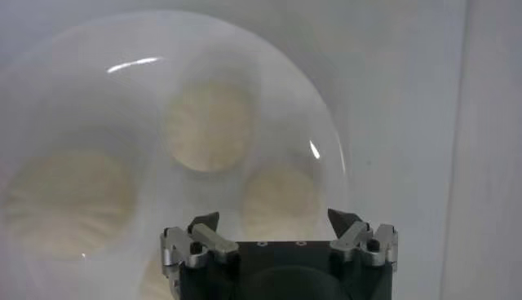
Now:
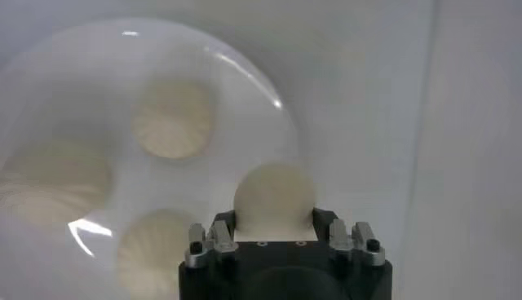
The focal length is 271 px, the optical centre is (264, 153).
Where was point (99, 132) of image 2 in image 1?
[119, 140]
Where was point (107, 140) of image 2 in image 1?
[129, 151]
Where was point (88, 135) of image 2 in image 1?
[106, 145]
